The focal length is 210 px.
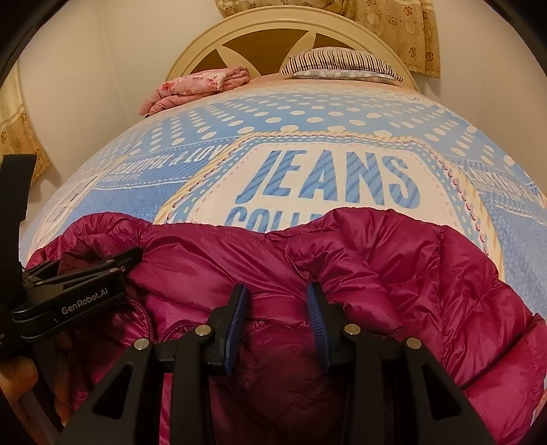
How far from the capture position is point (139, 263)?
143 mm

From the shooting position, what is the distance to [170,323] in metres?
0.11

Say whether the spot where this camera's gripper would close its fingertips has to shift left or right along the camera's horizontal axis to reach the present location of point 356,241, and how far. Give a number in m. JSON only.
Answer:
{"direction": "right", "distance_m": 0.046}

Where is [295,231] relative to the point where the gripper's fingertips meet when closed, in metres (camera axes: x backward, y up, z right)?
(-0.006, 0.039, 0.012)

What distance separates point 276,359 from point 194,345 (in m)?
0.04

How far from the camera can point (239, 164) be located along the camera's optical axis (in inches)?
9.54

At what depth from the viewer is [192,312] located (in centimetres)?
11.3

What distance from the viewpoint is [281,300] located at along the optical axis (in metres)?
0.11

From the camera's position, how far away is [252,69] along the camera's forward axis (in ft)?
3.48

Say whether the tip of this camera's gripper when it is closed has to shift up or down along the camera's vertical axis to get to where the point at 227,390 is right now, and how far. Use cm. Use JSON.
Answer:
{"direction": "down", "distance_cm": 3.6}

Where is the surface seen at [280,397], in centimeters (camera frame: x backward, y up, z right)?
(-7.2, -7.1, 0.2)

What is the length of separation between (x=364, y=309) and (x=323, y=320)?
2.5 cm

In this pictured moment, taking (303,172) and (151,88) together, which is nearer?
(303,172)

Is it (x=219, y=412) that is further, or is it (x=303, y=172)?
(x=303, y=172)

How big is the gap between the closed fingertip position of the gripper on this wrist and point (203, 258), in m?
0.05

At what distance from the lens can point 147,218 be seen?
199 mm

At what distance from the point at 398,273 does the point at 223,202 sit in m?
0.16

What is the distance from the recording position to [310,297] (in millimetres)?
100

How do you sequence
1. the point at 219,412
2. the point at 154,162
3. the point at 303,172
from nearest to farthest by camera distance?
the point at 219,412, the point at 303,172, the point at 154,162

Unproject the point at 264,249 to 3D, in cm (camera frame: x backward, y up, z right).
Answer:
(-12.7, -0.8, -0.6)

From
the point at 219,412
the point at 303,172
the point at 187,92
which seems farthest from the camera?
the point at 187,92

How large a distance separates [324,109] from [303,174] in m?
0.28

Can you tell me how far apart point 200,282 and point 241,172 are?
14.8cm

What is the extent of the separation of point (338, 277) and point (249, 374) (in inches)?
2.66

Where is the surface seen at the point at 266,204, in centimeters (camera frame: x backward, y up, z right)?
(-18.3, 2.7, -0.7)

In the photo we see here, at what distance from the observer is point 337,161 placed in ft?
0.72

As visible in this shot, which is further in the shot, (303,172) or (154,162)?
(154,162)
